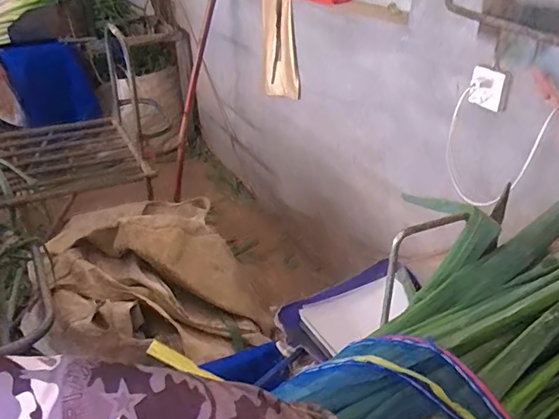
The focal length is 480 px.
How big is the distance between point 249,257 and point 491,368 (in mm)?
2111

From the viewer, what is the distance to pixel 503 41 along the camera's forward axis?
42.5 centimetres

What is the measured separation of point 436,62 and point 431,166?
345 millimetres

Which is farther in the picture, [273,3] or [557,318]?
[273,3]

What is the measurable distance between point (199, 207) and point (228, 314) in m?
0.765

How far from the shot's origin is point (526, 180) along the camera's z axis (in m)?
1.062

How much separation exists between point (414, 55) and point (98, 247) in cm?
136.6

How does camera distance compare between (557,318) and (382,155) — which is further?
(382,155)

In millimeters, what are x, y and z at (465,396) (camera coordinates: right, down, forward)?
(159, 161, 409)

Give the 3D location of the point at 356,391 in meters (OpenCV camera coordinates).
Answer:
(0.070, 0.164, 0.427)

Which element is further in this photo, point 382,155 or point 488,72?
point 382,155

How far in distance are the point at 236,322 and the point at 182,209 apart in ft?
2.963

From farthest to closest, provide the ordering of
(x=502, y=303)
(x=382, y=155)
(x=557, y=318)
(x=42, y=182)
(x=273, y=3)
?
(x=42, y=182) > (x=273, y=3) > (x=382, y=155) > (x=502, y=303) > (x=557, y=318)

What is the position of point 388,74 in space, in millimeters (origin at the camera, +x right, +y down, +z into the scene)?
(334, -416, 1463)

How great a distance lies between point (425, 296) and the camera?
1.804ft

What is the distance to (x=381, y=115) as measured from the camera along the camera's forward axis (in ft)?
5.220

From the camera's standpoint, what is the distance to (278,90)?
6.758 feet

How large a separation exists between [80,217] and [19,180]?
52.7 cm

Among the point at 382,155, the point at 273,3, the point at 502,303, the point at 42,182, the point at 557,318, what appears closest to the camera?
the point at 557,318

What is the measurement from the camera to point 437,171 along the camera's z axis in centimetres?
147.0

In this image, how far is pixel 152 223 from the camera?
1.929 meters

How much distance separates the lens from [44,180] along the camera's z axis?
2.581 meters

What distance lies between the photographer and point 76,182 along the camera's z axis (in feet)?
8.013
